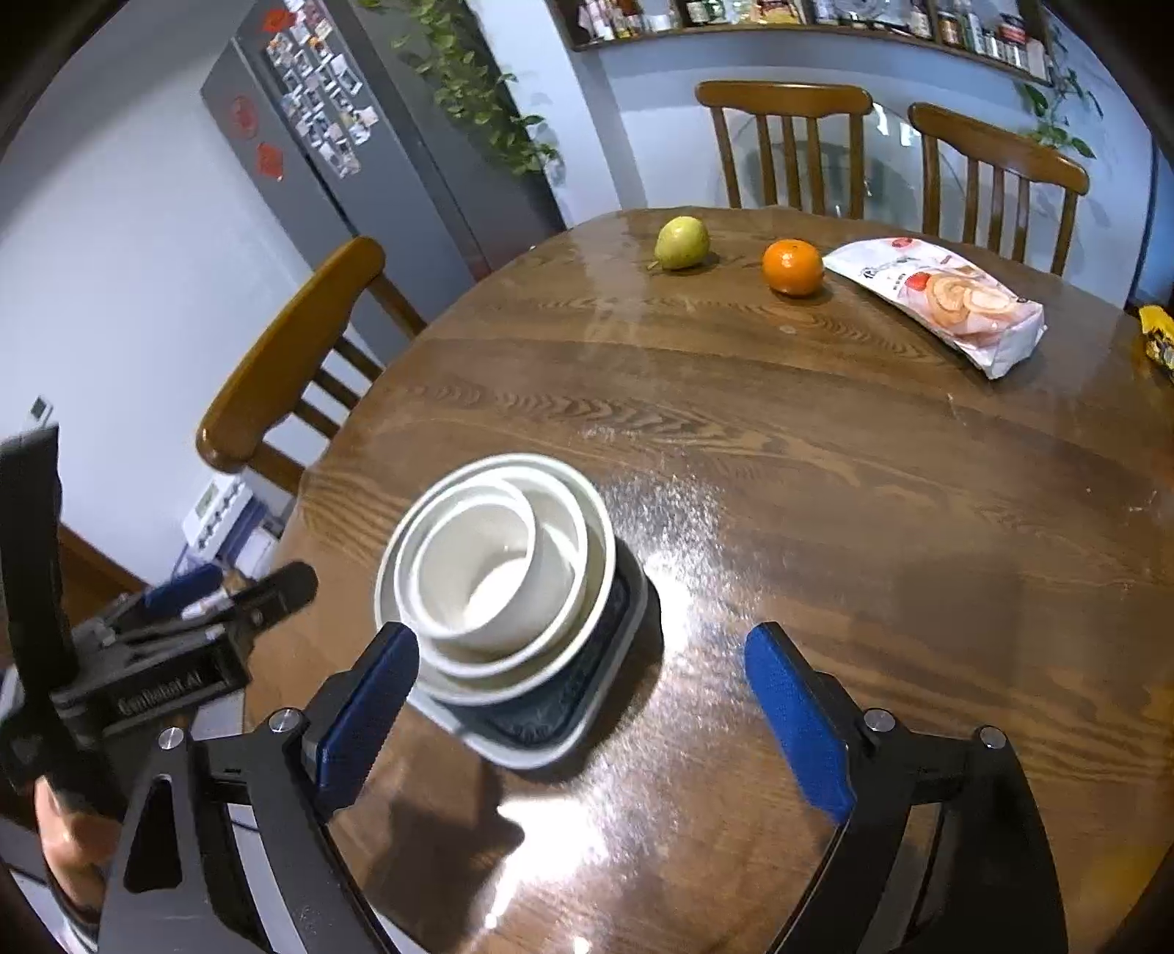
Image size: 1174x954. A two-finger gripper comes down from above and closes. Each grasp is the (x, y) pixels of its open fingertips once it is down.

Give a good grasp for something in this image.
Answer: [[754, 275], [831, 274]]

